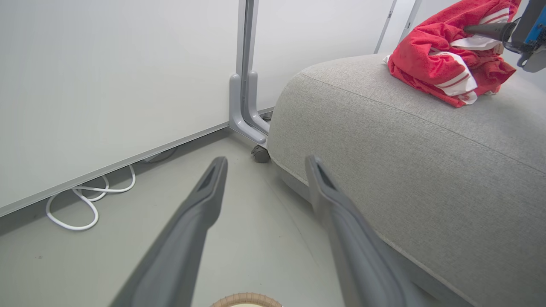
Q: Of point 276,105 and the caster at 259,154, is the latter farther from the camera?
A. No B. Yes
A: B
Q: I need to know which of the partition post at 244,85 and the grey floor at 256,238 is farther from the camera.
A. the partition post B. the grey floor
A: A
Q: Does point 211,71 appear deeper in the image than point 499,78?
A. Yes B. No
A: A
